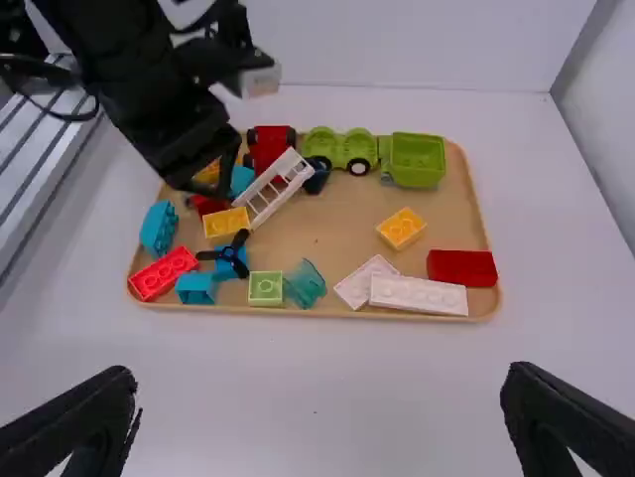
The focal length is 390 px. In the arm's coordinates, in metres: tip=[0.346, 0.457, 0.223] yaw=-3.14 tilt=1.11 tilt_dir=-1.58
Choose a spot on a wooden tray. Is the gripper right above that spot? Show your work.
Wooden tray: pixel (327, 228)
Where the gripper would land: below the image
Error right in the image ≈ 0.013 m
Error up in the image ≈ 0.258 m
Image right, in the arm's axes = (cos(yaw), sin(yaw)) = (cos(-3.14), sin(-3.14)) = (-1.000, -0.002)
Image up, in the arm's axes = (-sin(yaw), cos(yaw)) = (0.002, -1.000)
Move = error right × image right + error up × image up = 0.013 × (-1.000, -0.002) + 0.258 × (0.002, -1.000) = (-0.012, -0.258) m
Goal = tip + move = (0.346, 0.457) + (-0.012, -0.258) = (0.334, 0.199) m
Distance to move = √((-0.012)² + (-0.258)²) = 0.258 m
Lined up (within 0.02 m)? 0.258 ≥ 0.02, so no
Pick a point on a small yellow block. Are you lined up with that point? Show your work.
Small yellow block: pixel (402, 228)
Where the gripper would land: below the image
Error right in the image ≈ 0.093 m
Error up in the image ≈ 0.244 m
Image right, in the arm's axes = (cos(yaw), sin(yaw)) = (cos(-3.14), sin(-3.14)) = (-1.000, -0.002)
Image up, in the arm's axes = (-sin(yaw), cos(yaw)) = (0.002, -1.000)
Move = error right × image right + error up × image up = 0.093 × (-1.000, -0.002) + 0.244 × (0.002, -1.000) = (-0.093, -0.244) m
Goal = tip + move = (0.346, 0.457) + (-0.093, -0.244) = (0.253, 0.213) m
Distance to move = √((-0.093)² + (-0.244)²) = 0.261 m
Lined up (within 0.02 m)? 0.261 ≥ 0.02, so no
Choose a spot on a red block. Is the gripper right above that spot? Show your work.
Red block: pixel (461, 267)
Where the gripper would land: below the image
Error right in the image ≈ 0.147 m
Error up in the image ≈ 0.192 m
Image right, in the arm's axes = (cos(yaw), sin(yaw)) = (cos(-3.14), sin(-3.14)) = (-1.000, -0.002)
Image up, in the arm's axes = (-sin(yaw), cos(yaw)) = (0.002, -1.000)
Move = error right × image right + error up × image up = 0.147 × (-1.000, -0.002) + 0.192 × (0.002, -1.000) = (-0.147, -0.192) m
Goal = tip + move = (0.346, 0.457) + (-0.147, -0.192) = (0.199, 0.265) m
Distance to move = √((-0.147)² + (-0.192)²) = 0.242 m
Lined up (within 0.02 m)? 0.242 ≥ 0.02, so no
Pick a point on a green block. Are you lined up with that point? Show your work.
Green block: pixel (265, 283)
Where the gripper would land: below the image
Error right in the image ≈ -0.050 m
Error up in the image ≈ 0.173 m
Image right, in the arm's axes = (cos(yaw), sin(yaw)) = (cos(-3.14), sin(-3.14)) = (-1.000, -0.002)
Image up, in the arm's axes = (-sin(yaw), cos(yaw)) = (0.002, -1.000)
Move = error right × image right + error up × image up = -0.050 × (-1.000, -0.002) + 0.173 × (0.002, -1.000) = (0.050, -0.173) m
Goal = tip + move = (0.346, 0.457) + (0.050, -0.173) = (0.396, 0.284) m
Distance to move = √(0.050² + (-0.173)²) = 0.180 m
Lined up (within 0.02 m)? 0.180 ≥ 0.02, so no
